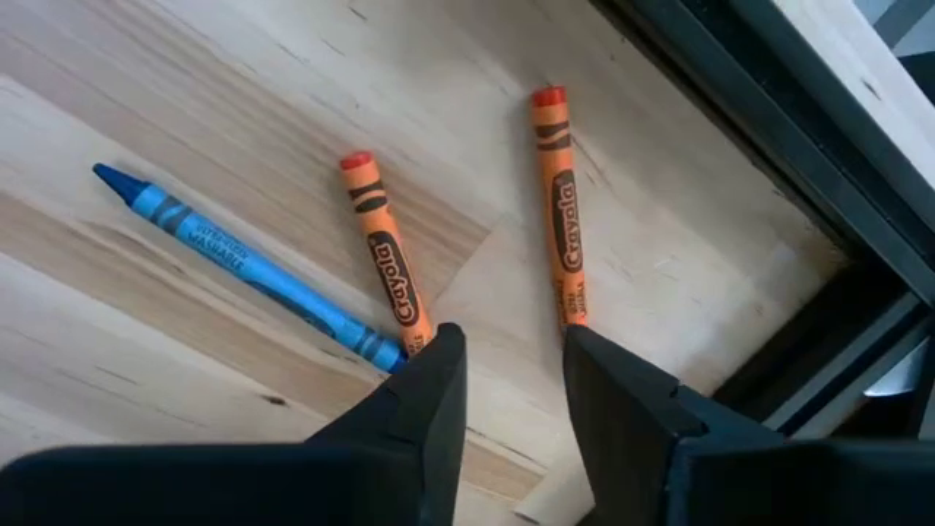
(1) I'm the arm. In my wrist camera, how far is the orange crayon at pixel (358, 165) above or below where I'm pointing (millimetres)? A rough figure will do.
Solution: Relative to where the jaws point in the wrist view, the orange crayon at pixel (358, 165) is 37 millimeters up.
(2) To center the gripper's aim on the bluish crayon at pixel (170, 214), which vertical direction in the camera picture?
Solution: In my own camera frame, to point at the bluish crayon at pixel (170, 214) I have to go up.
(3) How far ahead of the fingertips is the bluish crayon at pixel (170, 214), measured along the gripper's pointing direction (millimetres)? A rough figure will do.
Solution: The along-axis distance from the fingertips to the bluish crayon at pixel (170, 214) works out to 19 millimeters.
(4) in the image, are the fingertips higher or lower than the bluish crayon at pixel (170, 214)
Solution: The fingertips are lower in the image.
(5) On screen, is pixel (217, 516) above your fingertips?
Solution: No.
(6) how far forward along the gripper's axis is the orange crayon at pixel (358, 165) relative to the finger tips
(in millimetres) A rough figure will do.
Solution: Moving straight along its axis, the tool tip reaches the level of the orange crayon at pixel (358, 165) after 24 millimeters.
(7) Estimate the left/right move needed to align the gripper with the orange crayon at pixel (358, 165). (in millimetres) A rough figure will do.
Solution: To be in line with the orange crayon at pixel (358, 165), the fingertips should slide 40 millimeters to the left.
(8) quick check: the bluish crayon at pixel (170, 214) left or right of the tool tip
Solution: Horizontally, the bluish crayon at pixel (170, 214) is offset from the gripper to the left.
